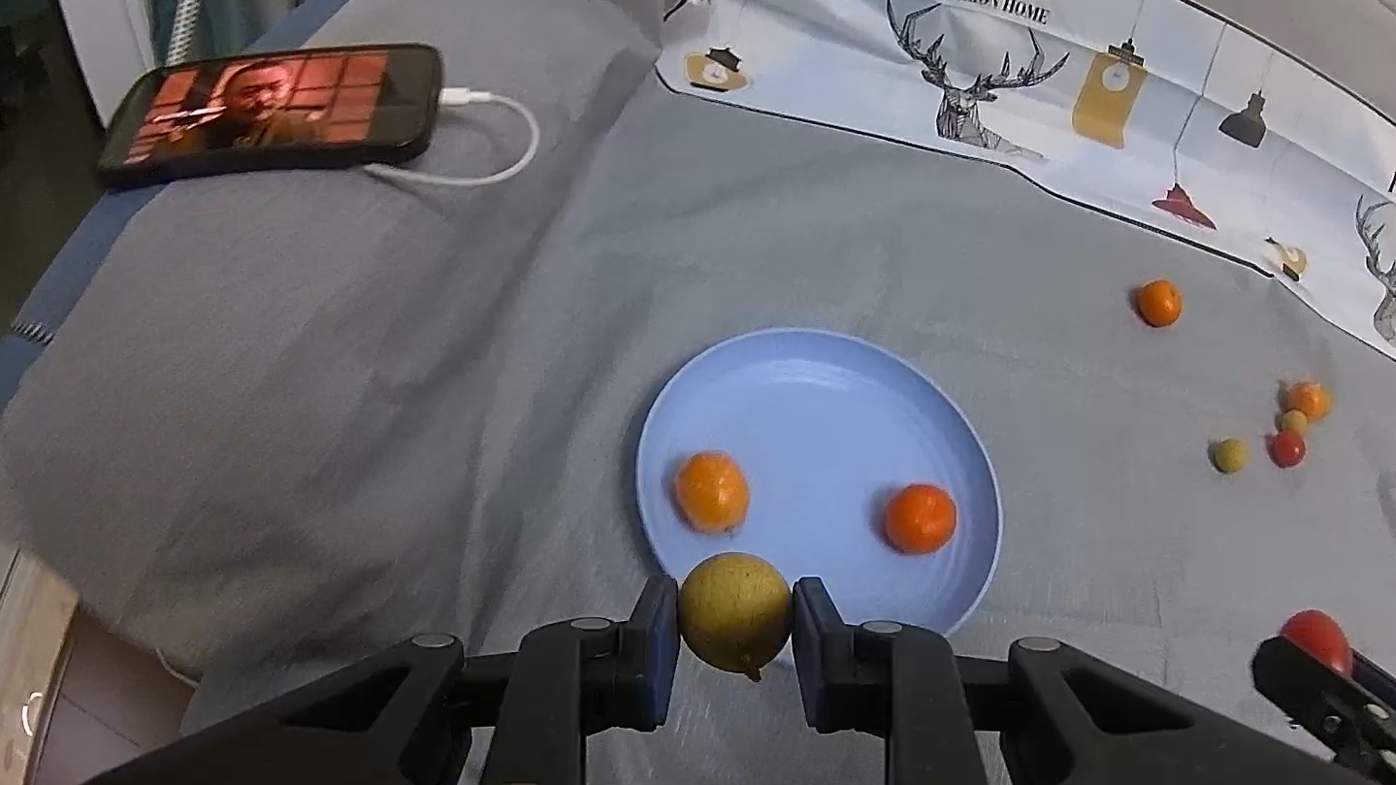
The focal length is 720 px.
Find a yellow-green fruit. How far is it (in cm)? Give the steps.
Pixel: (735, 600)
Edge pixels: (713, 666), (756, 558)
Size in the image = √((756 - 713)² + (666 - 558)²) = 116 px
Real size ≈ 2.2 cm
Depth = focal length × real size / size in the image = 720 × 2.2 / 116 = 13.7 cm
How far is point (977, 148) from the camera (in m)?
0.568
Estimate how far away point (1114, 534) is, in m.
0.402
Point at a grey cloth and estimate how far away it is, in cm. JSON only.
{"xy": [331, 415], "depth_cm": 22.6}
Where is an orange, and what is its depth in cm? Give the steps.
Pixel: (918, 516)
Edge pixels: (920, 484), (920, 554)
Size in the image = 554 - 484 = 70 px
Real size ≈ 3.6 cm
Depth = focal length × real size / size in the image = 720 × 3.6 / 70 = 37.0 cm
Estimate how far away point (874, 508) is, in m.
0.376
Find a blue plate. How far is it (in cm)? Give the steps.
Pixel: (827, 424)
Edge pixels: (643, 428), (1000, 516)
Size in the image = √((1000 - 643)² + (516 - 428)²) = 368 px
Real size ≈ 19.5 cm
Depth = focal length × real size / size in the image = 720 × 19.5 / 368 = 38.2 cm
